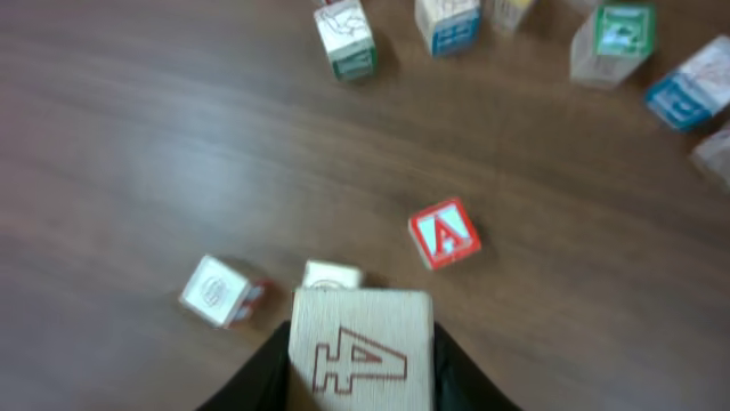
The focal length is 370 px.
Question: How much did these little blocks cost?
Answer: I can't tell the price of the blocks from a photo.

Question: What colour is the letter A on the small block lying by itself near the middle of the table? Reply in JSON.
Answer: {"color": "red"}

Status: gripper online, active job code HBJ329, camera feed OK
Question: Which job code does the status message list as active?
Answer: HBJ329

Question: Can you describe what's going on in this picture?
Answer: A camera looks down at a brown wooden surface with small toy blocks scattered over it. Some blocks have letters, numbers or pictures on their faces, and one is very close to the camera at the bottom, next to dark gripper parts. Several others are spread along the top and right, a bit blurry.

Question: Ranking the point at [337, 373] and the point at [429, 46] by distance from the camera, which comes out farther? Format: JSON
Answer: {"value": "point at [429, 46]"}

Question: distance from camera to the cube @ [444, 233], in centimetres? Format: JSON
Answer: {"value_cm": 19.8}

